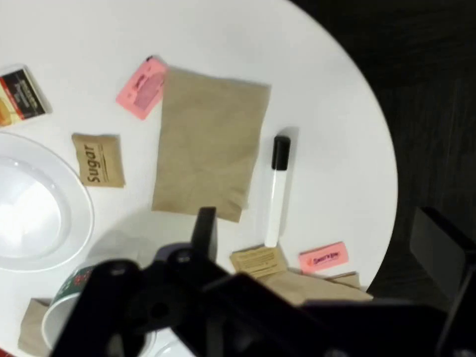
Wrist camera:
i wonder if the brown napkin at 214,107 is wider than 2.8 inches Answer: yep
